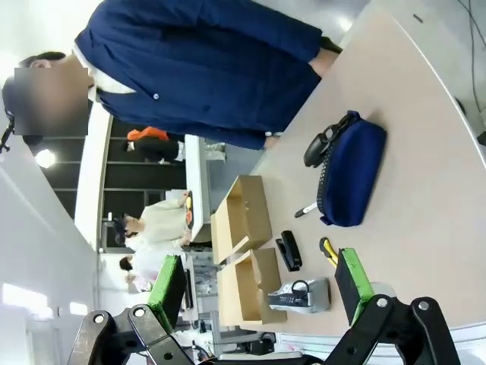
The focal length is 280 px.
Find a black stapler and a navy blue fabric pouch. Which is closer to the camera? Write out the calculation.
Black stapler: at (287, 245), depth: about 76.5 cm
Navy blue fabric pouch: at (355, 141), depth: about 45.7 cm
Compare the depths: 45.7 < 76.5
Answer: navy blue fabric pouch
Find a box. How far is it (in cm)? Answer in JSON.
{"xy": [247, 280], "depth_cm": 99.6}
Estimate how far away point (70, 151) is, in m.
5.707
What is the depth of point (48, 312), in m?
2.370
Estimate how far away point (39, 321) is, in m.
2.101
